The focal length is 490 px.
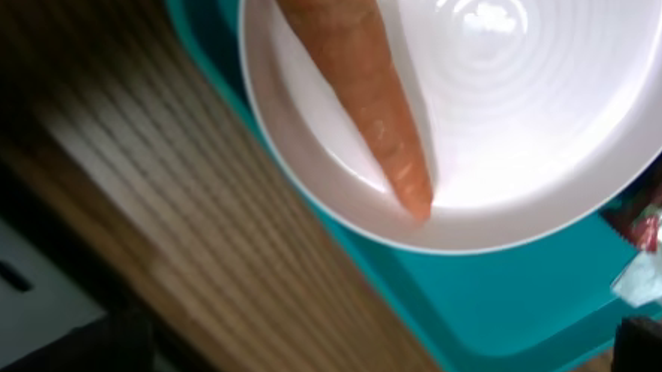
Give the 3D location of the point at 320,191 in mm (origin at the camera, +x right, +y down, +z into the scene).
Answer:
(-3, 2, 189)

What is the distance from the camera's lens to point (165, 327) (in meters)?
0.244

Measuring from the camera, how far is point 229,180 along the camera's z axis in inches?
8.20

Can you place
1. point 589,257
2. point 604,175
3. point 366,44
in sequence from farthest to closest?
point 589,257 → point 604,175 → point 366,44

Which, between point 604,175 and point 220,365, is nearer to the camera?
point 604,175

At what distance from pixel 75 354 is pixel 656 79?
228 millimetres

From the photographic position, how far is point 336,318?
25.5 centimetres

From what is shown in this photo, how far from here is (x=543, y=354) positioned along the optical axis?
27.9 cm

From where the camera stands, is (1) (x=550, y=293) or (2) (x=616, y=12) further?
(1) (x=550, y=293)

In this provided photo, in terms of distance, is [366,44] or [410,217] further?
[410,217]

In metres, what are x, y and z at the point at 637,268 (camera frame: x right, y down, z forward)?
(0.168, 0.046, 0.251)

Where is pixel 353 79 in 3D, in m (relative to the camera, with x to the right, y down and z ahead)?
(0.008, -0.036, 0.161)

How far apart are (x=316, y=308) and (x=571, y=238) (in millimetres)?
138

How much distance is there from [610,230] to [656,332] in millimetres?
190

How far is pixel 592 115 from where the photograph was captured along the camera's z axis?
205 mm

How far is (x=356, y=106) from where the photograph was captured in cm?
16.9

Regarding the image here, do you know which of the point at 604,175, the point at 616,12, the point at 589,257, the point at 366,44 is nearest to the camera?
the point at 366,44

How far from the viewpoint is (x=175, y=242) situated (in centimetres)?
22.1

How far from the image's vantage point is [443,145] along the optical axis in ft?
0.670

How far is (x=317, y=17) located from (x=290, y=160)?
0.055m

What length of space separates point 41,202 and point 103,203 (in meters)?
0.023

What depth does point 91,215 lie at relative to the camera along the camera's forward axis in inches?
8.25

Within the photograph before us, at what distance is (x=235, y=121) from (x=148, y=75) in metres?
0.035
